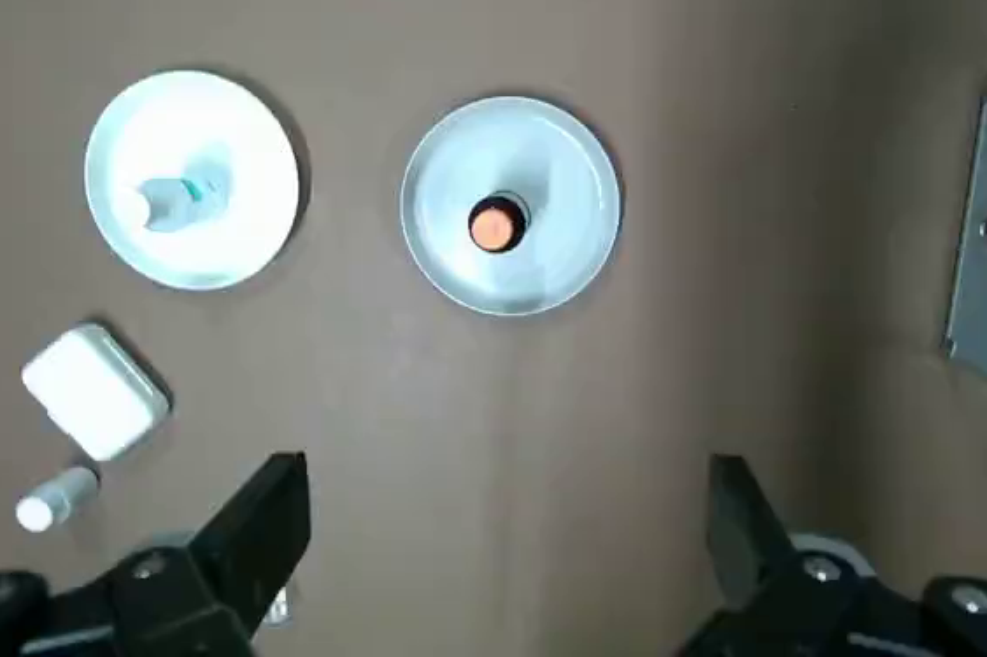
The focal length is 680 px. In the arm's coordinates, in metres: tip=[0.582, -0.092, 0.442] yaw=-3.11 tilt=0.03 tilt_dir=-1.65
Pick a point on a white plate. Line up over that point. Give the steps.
White plate: pixel (523, 148)
Spot straight below the gripper: (546, 253)
Error right in the image ~ -0.018 m
Error up in the image ~ 0.091 m
Image right, in the arm's axes = (cos(yaw), sin(yaw)) = (cos(-3.11), sin(-3.11)) = (-1.000, -0.032)
Image up, in the arm's axes = (-sin(yaw), cos(yaw)) = (0.032, -1.000)
Move = error right * image right + error up * image up = -0.018 * (-1.000, -0.032) + 0.091 * (0.032, -1.000) = (0.021, -0.090) m
Target = tip + move = (0.582, -0.092) + (0.021, -0.090) = (0.603, -0.182) m
Length of the move = sqrt(0.021**2 + (-0.090)**2) = 0.092 m
Lined up before the move (within 0.02 m)? 0.092 >= 0.02, so no
